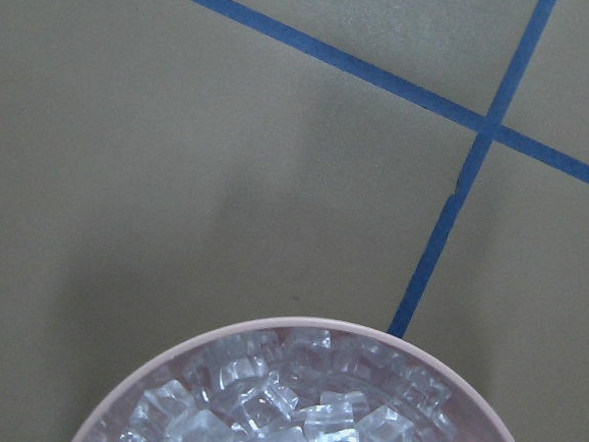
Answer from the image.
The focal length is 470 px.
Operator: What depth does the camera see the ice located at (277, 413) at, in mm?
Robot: Roughly 221 millimetres.
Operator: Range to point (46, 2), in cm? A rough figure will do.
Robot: The camera is 27 centimetres from point (46, 2).
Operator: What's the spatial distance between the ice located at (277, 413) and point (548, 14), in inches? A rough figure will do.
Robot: Best guess: 11 inches.
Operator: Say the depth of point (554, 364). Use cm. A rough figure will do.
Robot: Somewhere near 28 centimetres.
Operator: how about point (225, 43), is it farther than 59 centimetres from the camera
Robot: No
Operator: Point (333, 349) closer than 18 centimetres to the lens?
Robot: No
